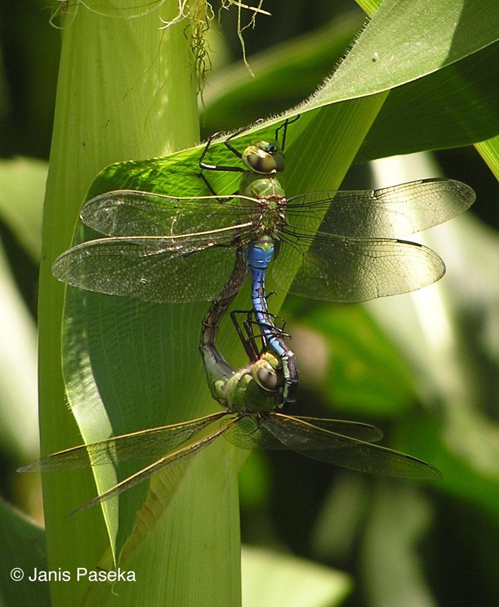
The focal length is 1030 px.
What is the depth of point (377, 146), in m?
0.302
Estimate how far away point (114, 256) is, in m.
0.254
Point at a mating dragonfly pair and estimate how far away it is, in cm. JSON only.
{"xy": [233, 251], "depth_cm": 27.8}
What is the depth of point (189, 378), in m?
0.269
